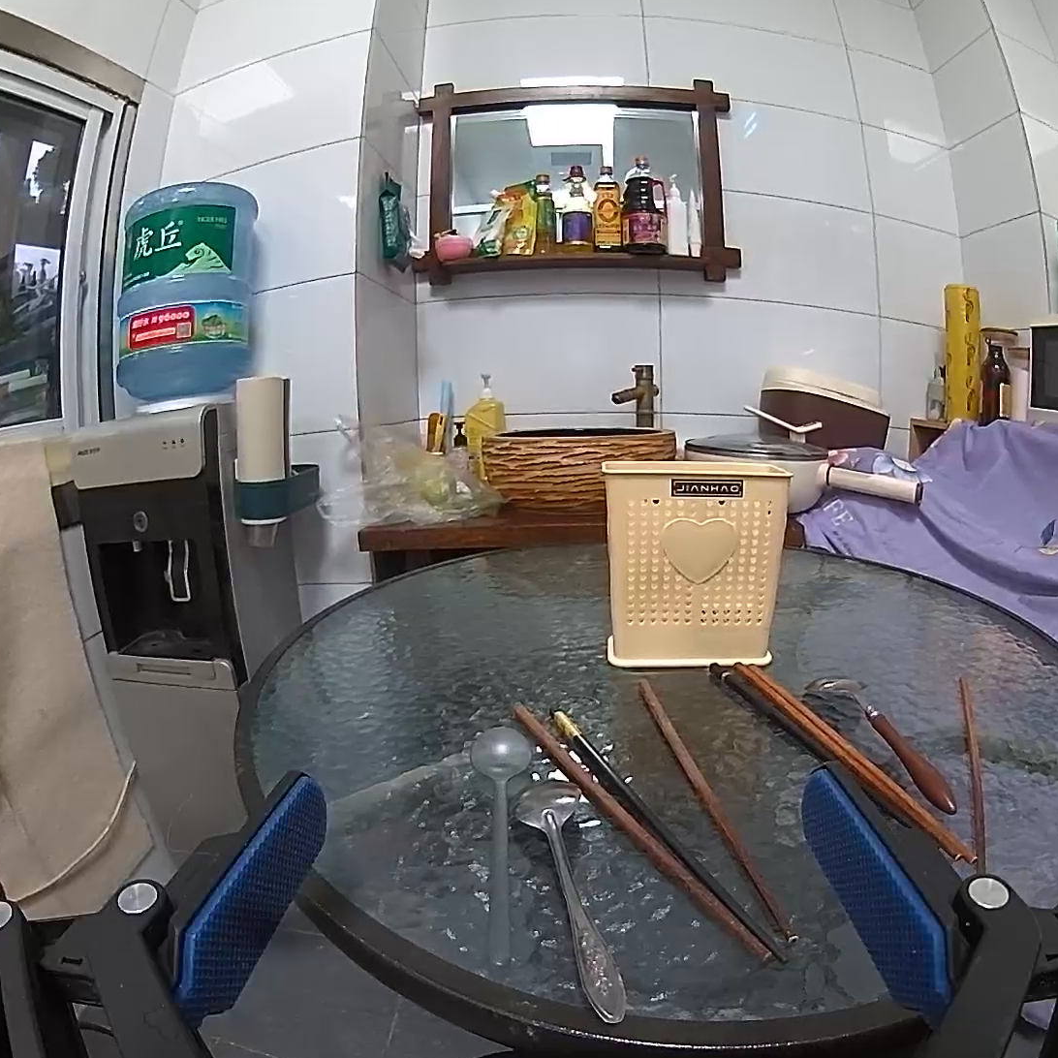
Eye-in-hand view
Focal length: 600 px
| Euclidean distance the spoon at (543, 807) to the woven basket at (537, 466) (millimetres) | 811 |
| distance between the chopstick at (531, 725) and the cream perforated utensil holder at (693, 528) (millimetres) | 184 |
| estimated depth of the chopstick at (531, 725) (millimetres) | 380 |
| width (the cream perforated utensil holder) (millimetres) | 132 |
